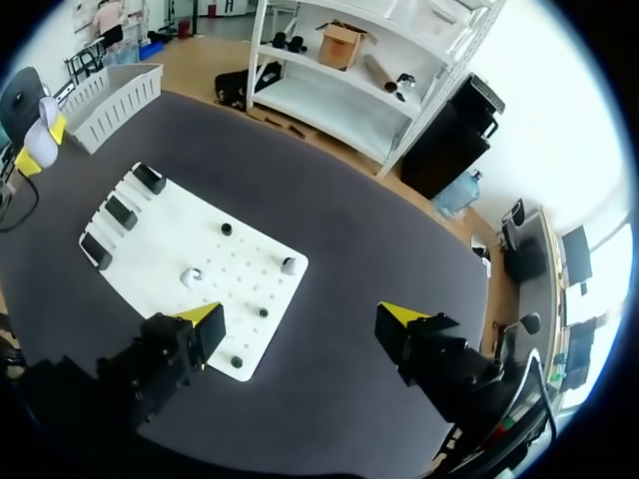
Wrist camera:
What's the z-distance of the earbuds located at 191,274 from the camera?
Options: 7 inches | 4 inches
7 inches

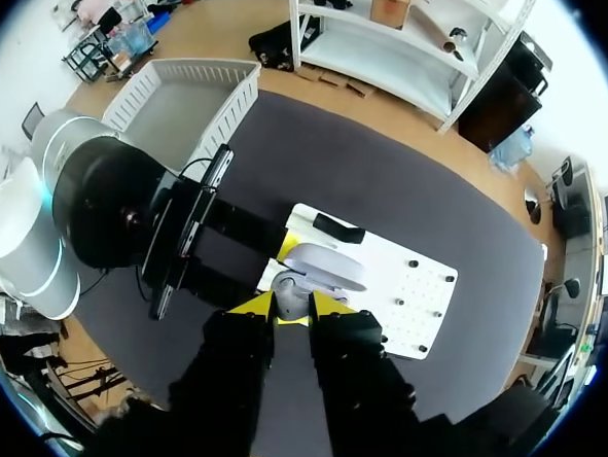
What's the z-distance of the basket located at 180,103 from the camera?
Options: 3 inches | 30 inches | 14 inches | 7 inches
14 inches

